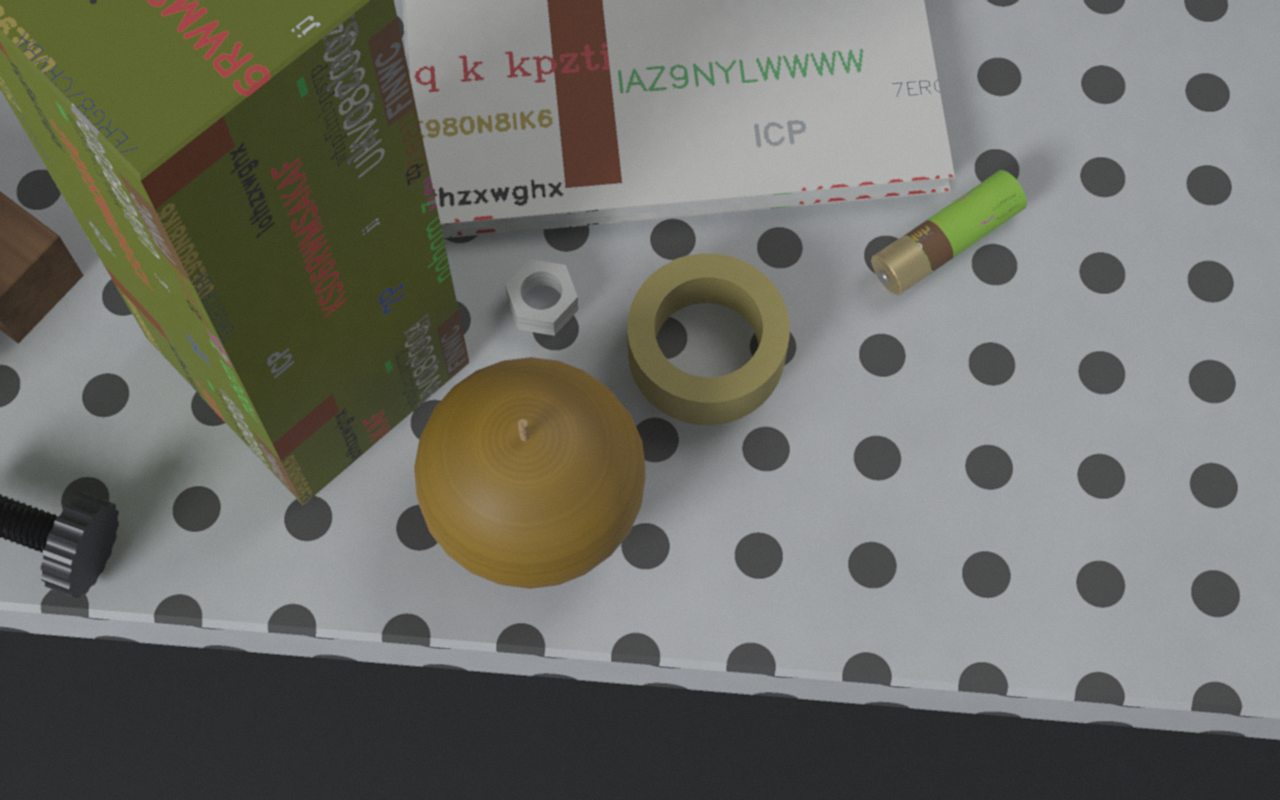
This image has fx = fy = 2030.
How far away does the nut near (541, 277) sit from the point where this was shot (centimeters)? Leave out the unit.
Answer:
61.5
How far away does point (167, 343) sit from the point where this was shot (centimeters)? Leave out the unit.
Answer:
57.6
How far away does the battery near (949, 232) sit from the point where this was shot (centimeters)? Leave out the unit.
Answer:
61.1
